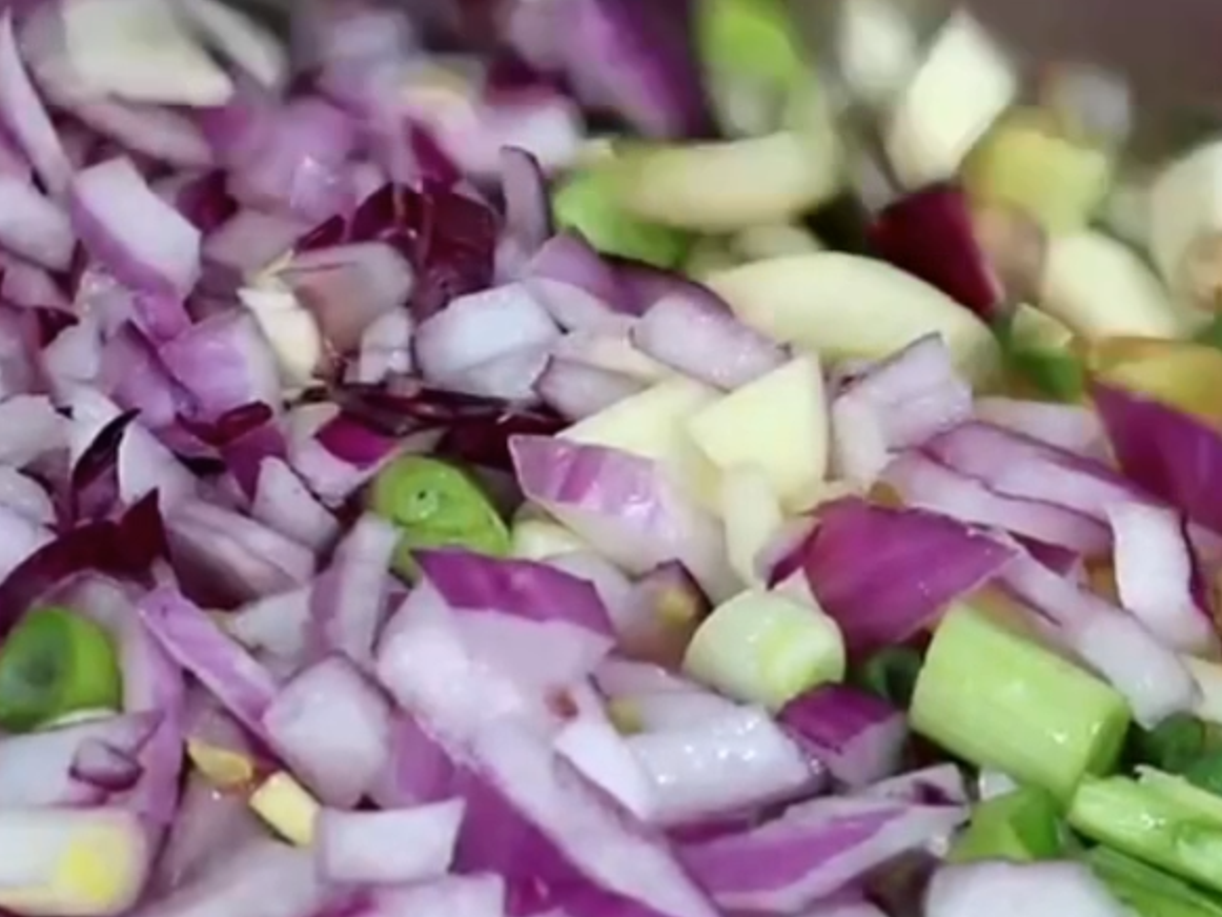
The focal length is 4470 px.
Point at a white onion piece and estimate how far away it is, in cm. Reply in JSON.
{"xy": [848, 306], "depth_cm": 34.6}
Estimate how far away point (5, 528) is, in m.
0.318
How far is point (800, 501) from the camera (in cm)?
32.8
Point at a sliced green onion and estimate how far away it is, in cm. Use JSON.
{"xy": [1189, 844], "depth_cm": 30.1}
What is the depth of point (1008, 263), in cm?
35.3
